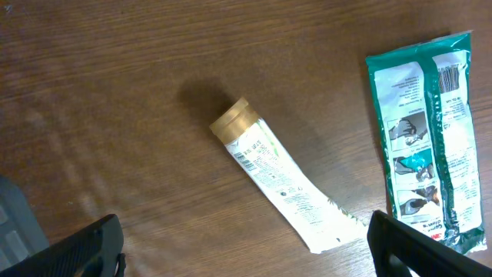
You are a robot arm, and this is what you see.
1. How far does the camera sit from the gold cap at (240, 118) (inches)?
About 9.4 inches
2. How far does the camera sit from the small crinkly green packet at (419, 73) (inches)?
About 11.9 inches
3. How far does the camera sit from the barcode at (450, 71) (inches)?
About 12.1 inches
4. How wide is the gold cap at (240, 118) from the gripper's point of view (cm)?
About 2.5 centimetres
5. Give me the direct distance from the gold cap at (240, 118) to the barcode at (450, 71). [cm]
About 27.6 centimetres
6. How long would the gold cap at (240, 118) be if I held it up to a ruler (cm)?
About 4.3 centimetres
